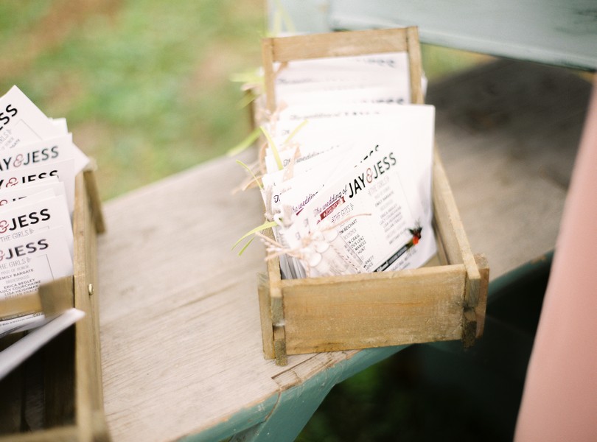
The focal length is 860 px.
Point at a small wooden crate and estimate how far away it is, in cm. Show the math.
Position in the image: (379, 292)
Opposite edges: (352, 33), (382, 345)
Size in the image = √((382 − 352)² + (345 − 33)²) = 313 px
Actual size ≈ 28.7 cm
Distance from the camera = focal length × actual size ÷ size in the image = 860 × 28.7 ÷ 313 = 78.9 cm
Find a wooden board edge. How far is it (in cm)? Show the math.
Position in the image: (452, 230)
Opposite edges: (435, 148), (475, 306)
Size in the image = √((475 − 435)² + (306 − 148)²) = 163 px
Actual size ≈ 15.7 cm
Distance from the camera = focal length × actual size ÷ size in the image = 860 × 15.7 ÷ 163 = 82.8 cm
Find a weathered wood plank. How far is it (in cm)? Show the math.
Position in the image: (374, 309)
Opposite edges: (286, 319), (463, 300)
Size in the image = √((463 − 286)² + (319 − 300)²) = 178 px
Actual size ≈ 16.1 cm
Distance from the camera = focal length × actual size ÷ size in the image = 860 × 16.1 ÷ 178 = 77.8 cm
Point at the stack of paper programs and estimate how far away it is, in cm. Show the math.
Position in the image: (347, 168)
Opposite edges: (345, 57), (351, 272)
Size in the image = √((351 − 345)² + (272 − 57)²) = 215 px
Actual size ≈ 20.8 cm
Distance from the camera = focal length × actual size ÷ size in the image = 860 × 20.8 ÷ 215 = 83.2 cm
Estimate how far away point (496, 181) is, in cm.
102.2
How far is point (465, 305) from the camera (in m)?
0.79
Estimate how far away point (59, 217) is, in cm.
77.9
